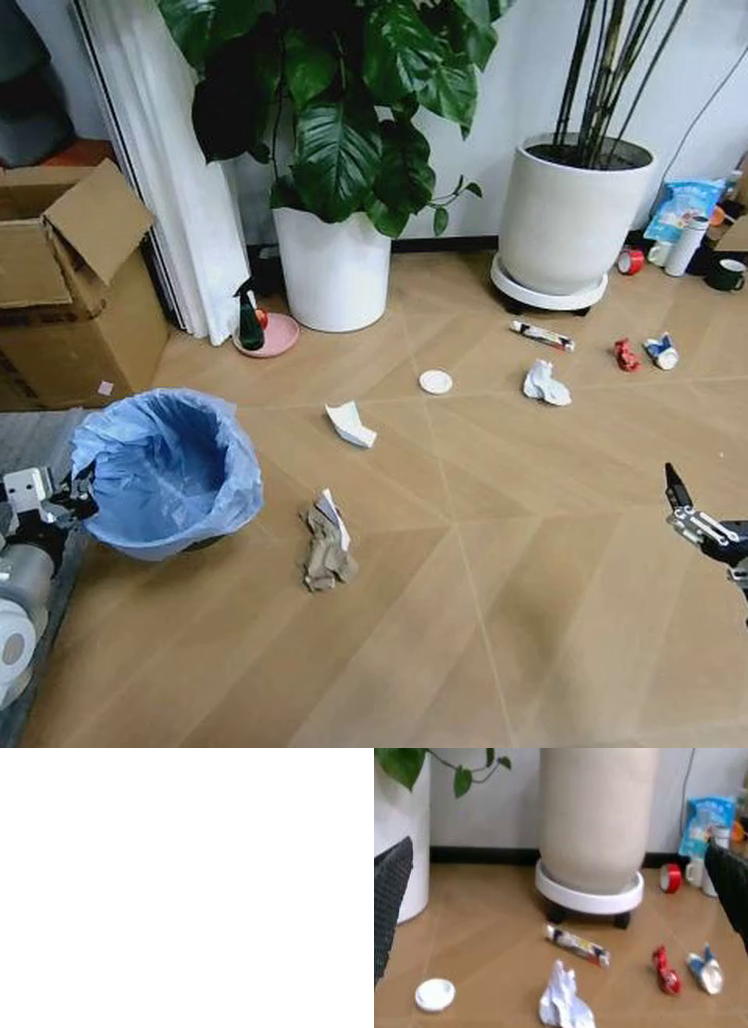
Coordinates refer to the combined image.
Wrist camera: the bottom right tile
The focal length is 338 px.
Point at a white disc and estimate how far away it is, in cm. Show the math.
Location: (435, 996)
Edges: (414, 994), (455, 994)
Size in the image = 455 - 414 = 41 px
Physical size ≈ 9.9 cm
Distance = focal length * physical size / size in the image = 338 * 9.9 / 41 = 81.6 cm
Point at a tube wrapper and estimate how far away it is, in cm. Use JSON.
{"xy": [577, 945], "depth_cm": 101.5}
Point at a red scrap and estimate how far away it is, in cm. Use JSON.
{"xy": [665, 971], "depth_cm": 91.4}
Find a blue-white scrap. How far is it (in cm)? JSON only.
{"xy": [706, 969], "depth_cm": 91.1}
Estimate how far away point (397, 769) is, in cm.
92.6
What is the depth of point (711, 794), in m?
1.616
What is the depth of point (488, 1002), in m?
0.841
